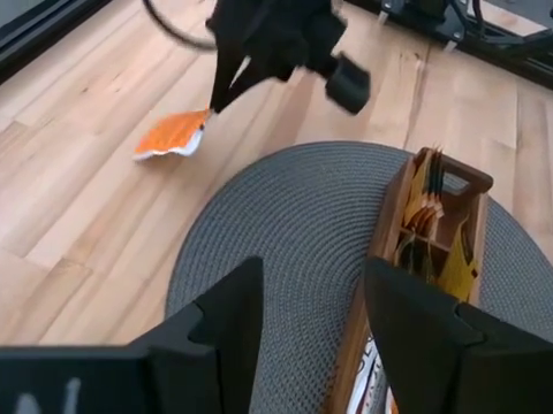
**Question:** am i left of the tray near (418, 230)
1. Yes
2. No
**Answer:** 1

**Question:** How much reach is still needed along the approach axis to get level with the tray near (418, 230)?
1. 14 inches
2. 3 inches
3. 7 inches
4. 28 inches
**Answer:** 3

